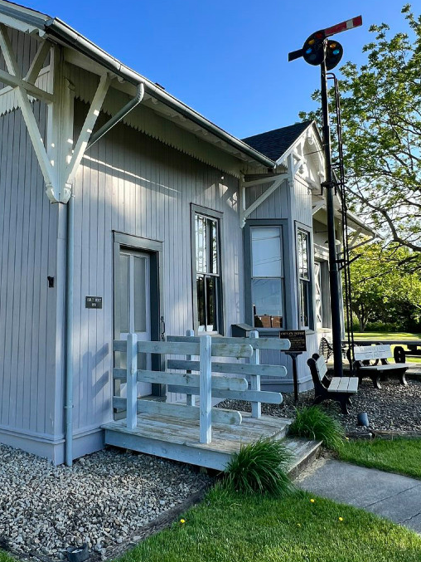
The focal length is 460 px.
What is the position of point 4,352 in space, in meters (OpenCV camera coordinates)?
(-2.59, 0.87, 5.50)

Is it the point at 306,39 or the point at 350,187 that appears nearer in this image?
the point at 306,39

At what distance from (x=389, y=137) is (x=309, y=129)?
15.8 ft

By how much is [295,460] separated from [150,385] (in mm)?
2475

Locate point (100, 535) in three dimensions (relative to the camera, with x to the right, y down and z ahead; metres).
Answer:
(-0.86, 1.92, 3.52)

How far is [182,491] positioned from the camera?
4.47 metres

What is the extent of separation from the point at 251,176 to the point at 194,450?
6.10 meters

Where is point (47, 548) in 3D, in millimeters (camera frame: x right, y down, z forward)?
(-1192, 1910, 3290)

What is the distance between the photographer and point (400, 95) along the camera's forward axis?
14.1 meters

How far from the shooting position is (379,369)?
9.13 meters

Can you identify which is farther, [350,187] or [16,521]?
[350,187]

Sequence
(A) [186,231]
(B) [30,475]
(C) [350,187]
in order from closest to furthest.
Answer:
(B) [30,475] < (A) [186,231] < (C) [350,187]

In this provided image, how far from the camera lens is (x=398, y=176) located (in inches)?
570

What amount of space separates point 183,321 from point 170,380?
7.18 ft

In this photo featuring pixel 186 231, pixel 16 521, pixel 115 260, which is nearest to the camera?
pixel 16 521

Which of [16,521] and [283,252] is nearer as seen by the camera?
[16,521]

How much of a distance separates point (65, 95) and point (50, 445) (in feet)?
13.2

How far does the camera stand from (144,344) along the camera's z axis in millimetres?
5323

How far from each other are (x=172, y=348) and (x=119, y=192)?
2256mm

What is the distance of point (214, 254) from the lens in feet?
27.4

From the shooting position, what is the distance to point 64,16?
13.7 feet

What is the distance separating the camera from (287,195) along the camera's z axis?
9590 millimetres

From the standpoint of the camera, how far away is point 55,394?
500 centimetres
